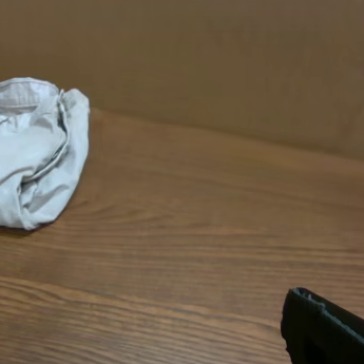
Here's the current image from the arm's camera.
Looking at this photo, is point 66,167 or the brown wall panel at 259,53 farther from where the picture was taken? brown wall panel at 259,53
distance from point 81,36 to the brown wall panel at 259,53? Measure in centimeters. 28
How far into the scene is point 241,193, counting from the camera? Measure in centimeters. 49
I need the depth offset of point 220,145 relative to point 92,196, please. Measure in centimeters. 20
